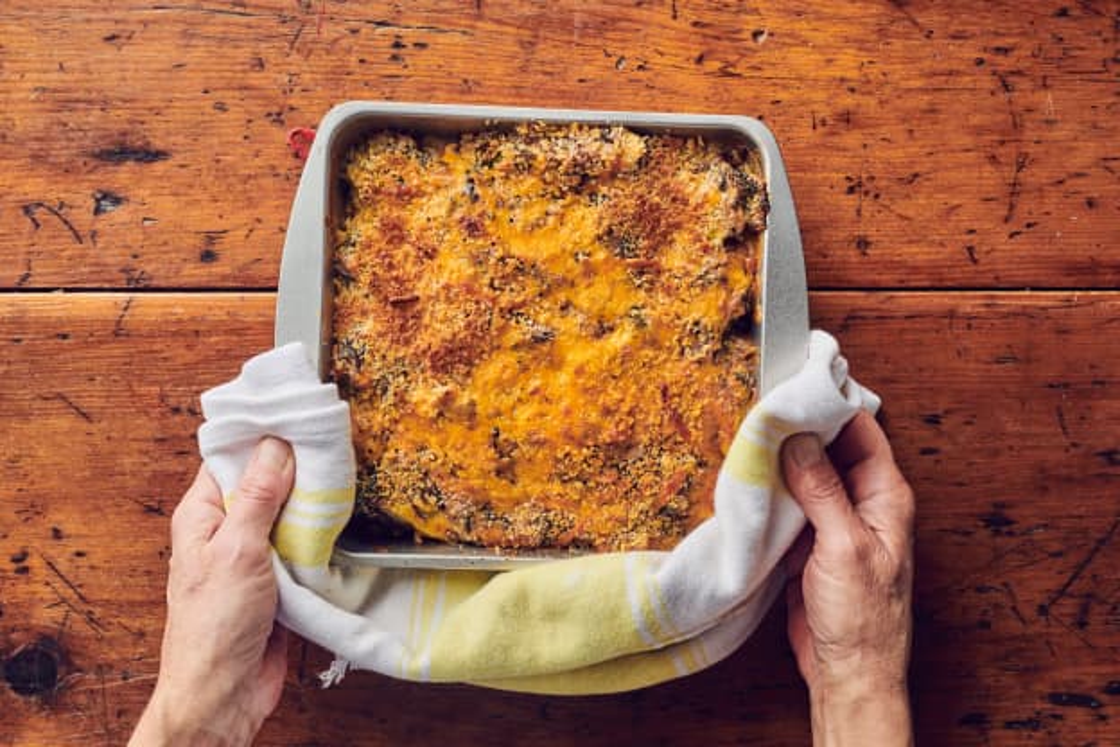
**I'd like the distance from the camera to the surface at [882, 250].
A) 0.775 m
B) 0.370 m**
A

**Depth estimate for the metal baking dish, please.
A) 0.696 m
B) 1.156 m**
A

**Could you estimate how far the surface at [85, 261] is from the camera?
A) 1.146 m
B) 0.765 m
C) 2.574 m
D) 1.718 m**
B

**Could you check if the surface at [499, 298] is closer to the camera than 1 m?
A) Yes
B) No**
A

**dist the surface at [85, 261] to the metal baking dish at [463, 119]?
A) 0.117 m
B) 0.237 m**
B

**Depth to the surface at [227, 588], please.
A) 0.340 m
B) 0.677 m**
B

